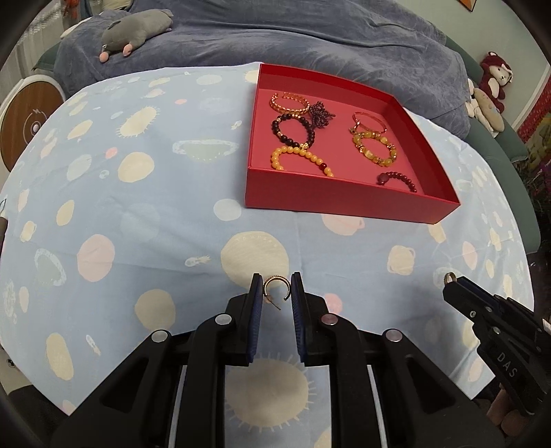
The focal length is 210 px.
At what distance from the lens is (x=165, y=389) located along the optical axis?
0.144ft

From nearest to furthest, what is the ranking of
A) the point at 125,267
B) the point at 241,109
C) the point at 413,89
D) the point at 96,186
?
the point at 125,267 < the point at 96,186 < the point at 241,109 < the point at 413,89

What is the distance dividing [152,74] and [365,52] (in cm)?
107.8

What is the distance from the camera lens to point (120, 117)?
0.23 metres

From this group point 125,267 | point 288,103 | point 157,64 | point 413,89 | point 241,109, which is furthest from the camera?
point 413,89

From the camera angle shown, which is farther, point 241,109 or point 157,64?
point 157,64

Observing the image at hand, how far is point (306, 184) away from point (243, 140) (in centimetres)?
11.4

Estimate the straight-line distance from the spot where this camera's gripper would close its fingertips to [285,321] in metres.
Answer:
0.04

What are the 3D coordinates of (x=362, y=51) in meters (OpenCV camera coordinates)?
(0.467, -0.927, 0.786)

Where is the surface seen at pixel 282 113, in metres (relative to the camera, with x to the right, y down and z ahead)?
(0.009, -0.152, 0.266)

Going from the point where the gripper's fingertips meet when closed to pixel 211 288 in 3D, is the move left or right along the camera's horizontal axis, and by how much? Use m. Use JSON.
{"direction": "left", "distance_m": 0.048}

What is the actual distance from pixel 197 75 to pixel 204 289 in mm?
377

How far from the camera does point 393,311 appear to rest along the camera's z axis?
160mm

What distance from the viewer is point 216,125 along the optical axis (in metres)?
0.23

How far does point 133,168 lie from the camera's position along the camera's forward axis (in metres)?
0.19

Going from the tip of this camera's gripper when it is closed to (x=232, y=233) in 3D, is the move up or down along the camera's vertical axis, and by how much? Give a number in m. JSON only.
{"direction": "up", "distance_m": 0.027}

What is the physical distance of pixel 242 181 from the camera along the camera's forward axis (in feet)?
0.66

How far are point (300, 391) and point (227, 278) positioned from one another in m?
0.10

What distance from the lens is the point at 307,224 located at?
0.19 m

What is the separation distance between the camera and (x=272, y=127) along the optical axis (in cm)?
23.9

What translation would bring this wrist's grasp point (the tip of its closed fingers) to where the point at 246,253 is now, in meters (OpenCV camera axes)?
(-0.023, -0.012, 0.036)

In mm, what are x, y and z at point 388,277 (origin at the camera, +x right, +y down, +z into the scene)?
(106, 50, 175)

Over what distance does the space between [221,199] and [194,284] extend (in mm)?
79

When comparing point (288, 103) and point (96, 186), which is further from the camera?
point (288, 103)

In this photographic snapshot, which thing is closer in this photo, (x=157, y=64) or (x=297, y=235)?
(x=297, y=235)

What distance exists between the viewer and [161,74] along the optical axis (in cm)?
30.6

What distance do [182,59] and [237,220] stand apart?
806 millimetres
